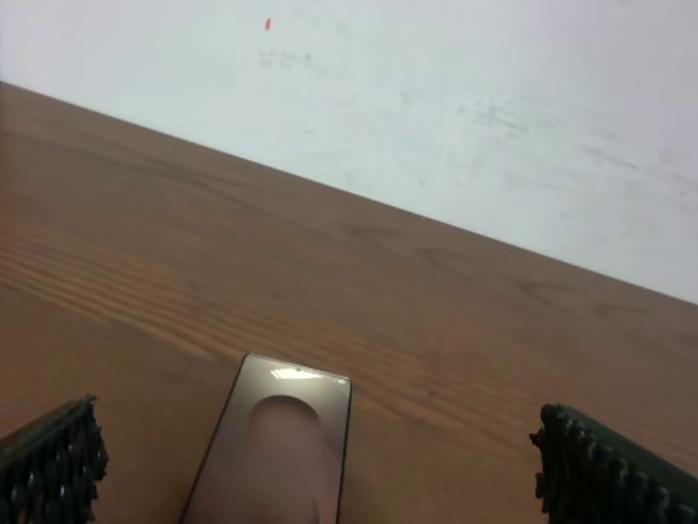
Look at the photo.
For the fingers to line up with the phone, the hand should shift 1.3 in left.
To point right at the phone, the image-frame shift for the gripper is down.
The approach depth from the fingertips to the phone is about 4.6 in.
